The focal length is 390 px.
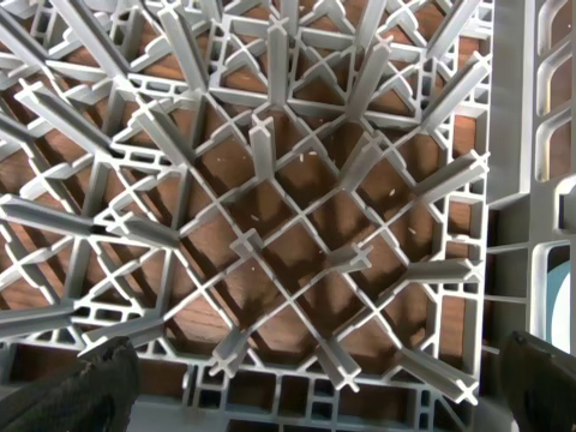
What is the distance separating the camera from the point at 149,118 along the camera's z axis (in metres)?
0.185

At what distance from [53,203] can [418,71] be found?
0.876 ft

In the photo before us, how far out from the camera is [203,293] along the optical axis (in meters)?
0.251

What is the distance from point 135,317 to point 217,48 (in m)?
0.189

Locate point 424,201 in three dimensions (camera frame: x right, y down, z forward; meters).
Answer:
(0.092, -0.010, 0.257)

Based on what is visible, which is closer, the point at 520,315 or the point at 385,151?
the point at 520,315

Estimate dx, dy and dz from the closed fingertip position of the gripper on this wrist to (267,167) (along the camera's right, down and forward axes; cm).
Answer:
(-1.8, -6.3, 14.0)

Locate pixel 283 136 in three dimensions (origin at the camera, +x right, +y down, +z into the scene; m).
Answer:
(-0.002, -0.056, 0.275)

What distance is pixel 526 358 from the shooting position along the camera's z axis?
0.081 metres

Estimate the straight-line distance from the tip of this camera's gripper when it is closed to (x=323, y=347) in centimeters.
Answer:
14.2

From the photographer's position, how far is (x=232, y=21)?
0.908 ft

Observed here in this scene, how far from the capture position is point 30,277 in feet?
0.789

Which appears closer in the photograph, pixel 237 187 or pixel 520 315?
pixel 520 315

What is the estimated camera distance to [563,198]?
198 millimetres

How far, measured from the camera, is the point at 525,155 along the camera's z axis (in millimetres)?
229

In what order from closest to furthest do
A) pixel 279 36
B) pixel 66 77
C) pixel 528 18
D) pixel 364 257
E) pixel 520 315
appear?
pixel 364 257 < pixel 279 36 < pixel 520 315 < pixel 528 18 < pixel 66 77

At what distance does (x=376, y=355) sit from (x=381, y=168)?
0.422ft

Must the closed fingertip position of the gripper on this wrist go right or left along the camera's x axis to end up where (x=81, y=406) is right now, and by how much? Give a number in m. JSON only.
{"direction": "left", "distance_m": 0.045}

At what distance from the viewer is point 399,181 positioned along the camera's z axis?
273mm

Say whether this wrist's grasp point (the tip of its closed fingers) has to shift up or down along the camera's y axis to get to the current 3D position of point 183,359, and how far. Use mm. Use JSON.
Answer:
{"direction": "down", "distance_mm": 53}

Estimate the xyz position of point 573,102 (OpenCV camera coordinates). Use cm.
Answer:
(14.7, -5.9, 19.0)

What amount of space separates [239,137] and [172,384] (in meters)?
0.166

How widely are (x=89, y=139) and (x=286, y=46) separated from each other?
0.416 feet

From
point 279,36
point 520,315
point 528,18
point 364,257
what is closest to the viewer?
point 364,257

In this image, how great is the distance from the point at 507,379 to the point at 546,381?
1.7cm

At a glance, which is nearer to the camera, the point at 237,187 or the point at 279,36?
the point at 279,36

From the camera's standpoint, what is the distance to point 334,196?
27.1 cm
